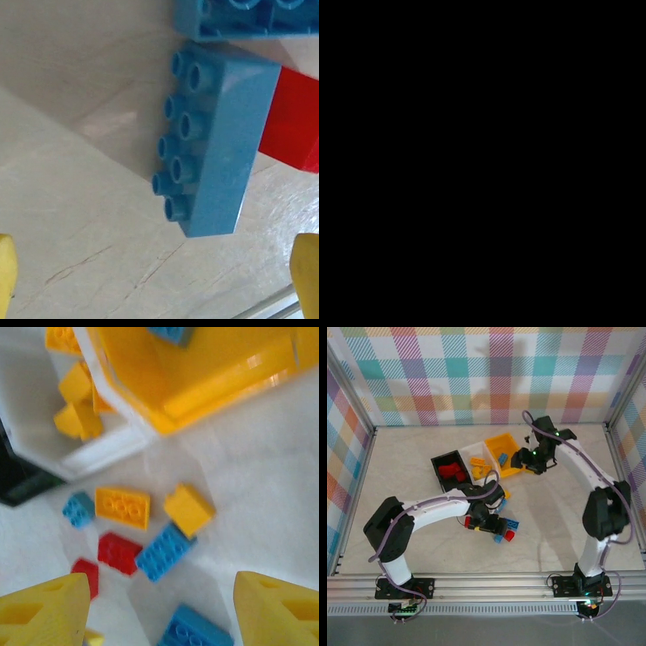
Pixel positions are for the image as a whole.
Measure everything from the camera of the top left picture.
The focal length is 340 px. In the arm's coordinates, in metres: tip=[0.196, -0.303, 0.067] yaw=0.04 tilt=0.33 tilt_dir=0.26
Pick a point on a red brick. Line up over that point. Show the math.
Red brick: pixel (305, 128)
Going straight down, the gripper lands at: (113, 167)
Error right in the image ≈ 0.062 m
Error up in the image ≈ 0.021 m
Image right, in the arm's axes = (cos(yaw), sin(yaw)) = (cos(0.04), sin(0.04)) = (0.999, 0.040)
Image up, in the arm's axes = (-sin(yaw), cos(yaw)) = (-0.040, 0.999)
Move = error right × image right + error up × image up = 0.062 × (0.999, 0.040) + 0.021 × (-0.040, 0.999) = (0.061, 0.023) m
Target = tip + move = (0.196, -0.303) + (0.061, 0.023) = (0.257, -0.280) m
Length of the move = √(0.061² + 0.023²) = 0.065 m
Lined up before the move (within 0.02 m)? 0.065 ≥ 0.02, so no
